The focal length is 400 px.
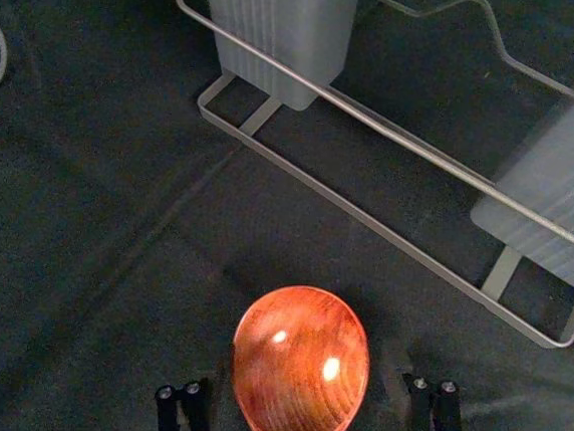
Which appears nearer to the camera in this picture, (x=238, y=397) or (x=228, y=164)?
(x=238, y=397)

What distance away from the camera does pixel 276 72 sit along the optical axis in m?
0.187

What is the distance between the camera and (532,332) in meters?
0.196

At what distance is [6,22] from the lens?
27.9 centimetres

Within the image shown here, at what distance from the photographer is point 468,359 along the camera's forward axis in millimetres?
197

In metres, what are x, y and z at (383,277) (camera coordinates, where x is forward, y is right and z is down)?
(0.213, 0.051, 0.033)

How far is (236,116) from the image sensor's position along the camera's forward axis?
0.253 metres

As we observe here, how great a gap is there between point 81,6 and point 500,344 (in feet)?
1.164

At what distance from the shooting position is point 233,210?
22.6 cm

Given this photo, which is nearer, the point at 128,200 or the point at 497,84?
the point at 128,200

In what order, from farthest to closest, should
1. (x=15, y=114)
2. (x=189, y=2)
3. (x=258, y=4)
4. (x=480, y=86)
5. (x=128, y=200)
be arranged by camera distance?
(x=189, y=2) > (x=480, y=86) > (x=15, y=114) > (x=128, y=200) > (x=258, y=4)

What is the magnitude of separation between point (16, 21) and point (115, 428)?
287 mm

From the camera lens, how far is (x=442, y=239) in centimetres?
22.2

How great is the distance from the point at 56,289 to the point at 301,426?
0.142 m

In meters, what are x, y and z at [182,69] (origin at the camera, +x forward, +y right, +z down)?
(0.267, -0.072, -0.100)

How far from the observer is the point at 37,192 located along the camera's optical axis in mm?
226

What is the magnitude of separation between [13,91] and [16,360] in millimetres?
174

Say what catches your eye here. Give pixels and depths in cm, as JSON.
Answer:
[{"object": "reddish bowl", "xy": [301, 363], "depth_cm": 18.3}]
